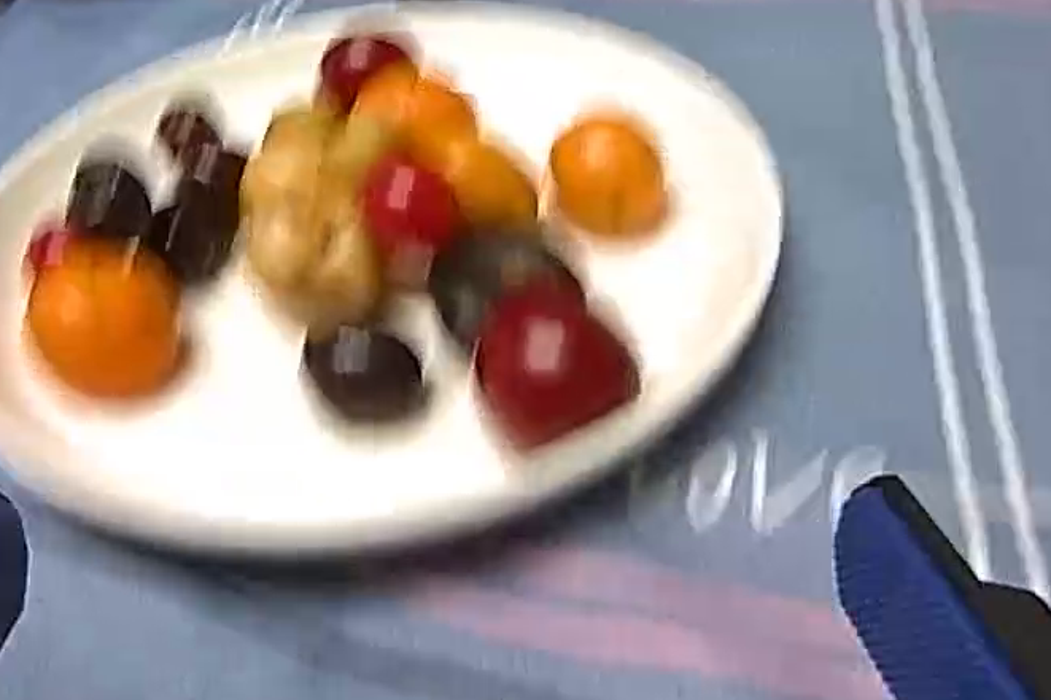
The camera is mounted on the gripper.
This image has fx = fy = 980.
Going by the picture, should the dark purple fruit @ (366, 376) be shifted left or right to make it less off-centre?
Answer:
Right
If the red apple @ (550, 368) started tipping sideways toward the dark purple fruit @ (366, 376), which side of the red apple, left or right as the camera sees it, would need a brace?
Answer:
Left
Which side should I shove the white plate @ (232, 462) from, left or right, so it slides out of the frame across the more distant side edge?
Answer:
Left
